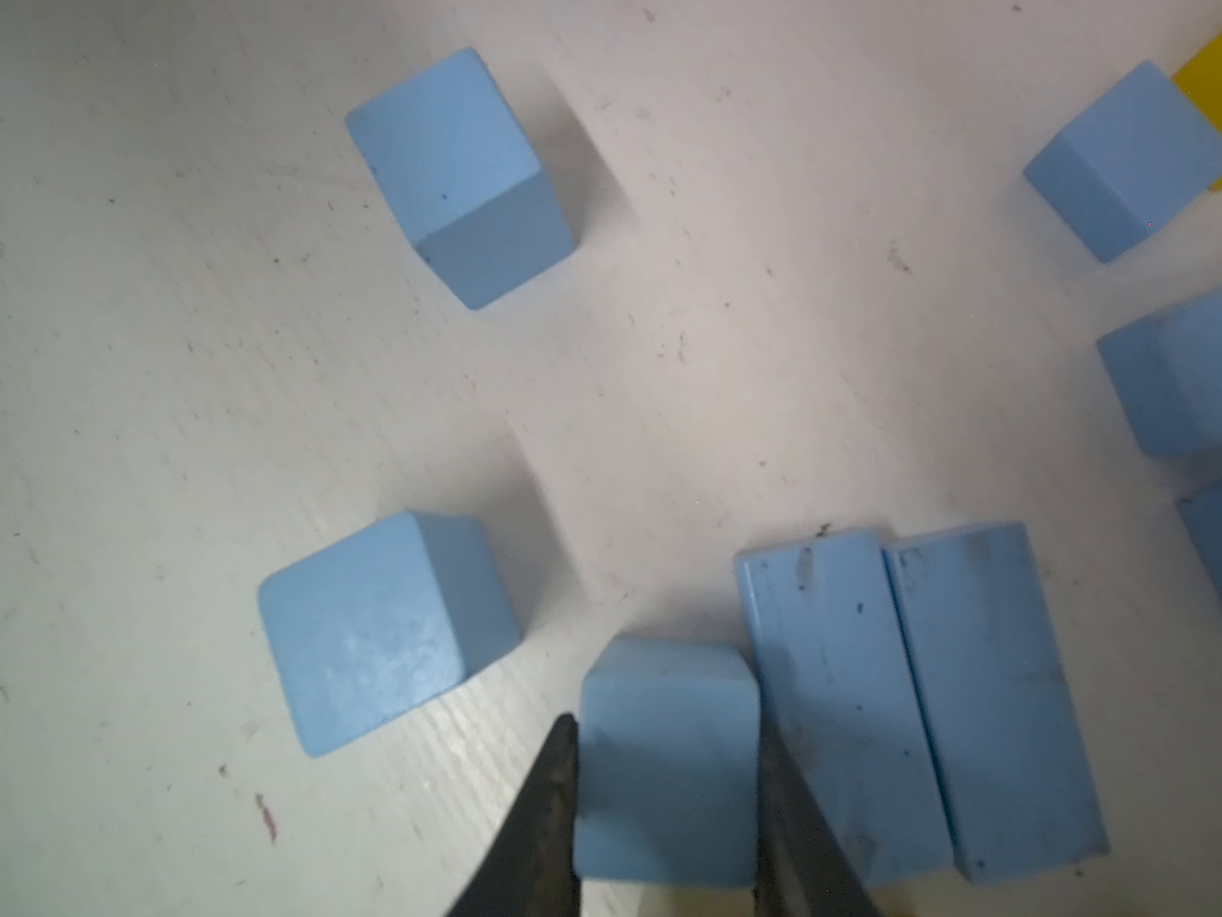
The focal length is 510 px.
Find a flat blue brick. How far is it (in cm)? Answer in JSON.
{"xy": [830, 698], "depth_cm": 10.4}
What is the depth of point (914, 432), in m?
0.124
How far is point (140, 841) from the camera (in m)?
0.111
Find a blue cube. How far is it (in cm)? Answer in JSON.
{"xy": [668, 795], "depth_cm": 8.3}
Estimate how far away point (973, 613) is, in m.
0.106
